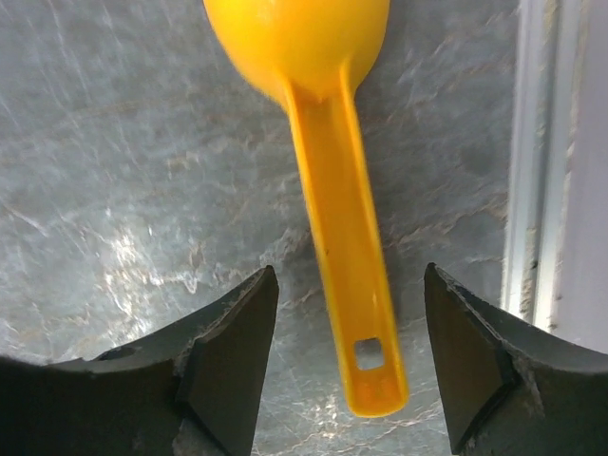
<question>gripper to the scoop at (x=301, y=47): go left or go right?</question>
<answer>left</answer>
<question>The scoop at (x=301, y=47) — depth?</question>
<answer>4.8 inches</answer>
